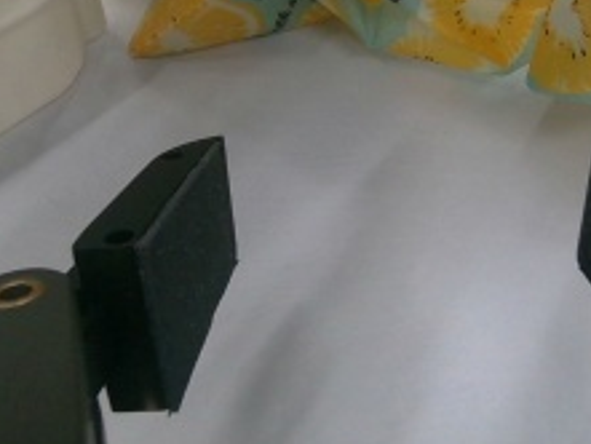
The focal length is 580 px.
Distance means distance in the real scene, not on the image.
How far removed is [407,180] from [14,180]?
0.11 metres

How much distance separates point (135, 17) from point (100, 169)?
0.06 metres

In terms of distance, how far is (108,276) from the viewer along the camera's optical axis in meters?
0.08

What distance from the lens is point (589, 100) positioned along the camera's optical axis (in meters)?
0.15

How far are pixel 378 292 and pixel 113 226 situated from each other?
0.09 metres

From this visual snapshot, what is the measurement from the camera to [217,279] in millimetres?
105

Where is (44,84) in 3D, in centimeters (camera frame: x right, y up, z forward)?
(-7.0, 3.9, 17.1)

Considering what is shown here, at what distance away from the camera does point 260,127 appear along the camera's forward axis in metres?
0.18

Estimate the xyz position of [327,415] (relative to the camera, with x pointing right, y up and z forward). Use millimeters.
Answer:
(8, -47, 143)

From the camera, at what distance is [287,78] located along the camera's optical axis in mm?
192

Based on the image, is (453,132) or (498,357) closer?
(498,357)

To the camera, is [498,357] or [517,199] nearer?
[498,357]

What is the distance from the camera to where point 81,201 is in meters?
0.17

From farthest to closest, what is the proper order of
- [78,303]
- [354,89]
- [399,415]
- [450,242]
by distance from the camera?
1. [354,89]
2. [450,242]
3. [399,415]
4. [78,303]

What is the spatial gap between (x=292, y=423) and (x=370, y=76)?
114 millimetres

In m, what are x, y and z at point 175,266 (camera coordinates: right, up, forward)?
(-0.017, -0.006, 0.085)

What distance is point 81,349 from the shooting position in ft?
0.22

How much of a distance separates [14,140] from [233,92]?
65mm

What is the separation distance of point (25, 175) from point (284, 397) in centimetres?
9.6

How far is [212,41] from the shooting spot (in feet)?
0.63

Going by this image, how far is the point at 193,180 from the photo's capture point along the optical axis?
0.09m

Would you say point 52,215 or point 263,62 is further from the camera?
point 263,62

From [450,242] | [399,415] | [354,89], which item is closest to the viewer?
[399,415]
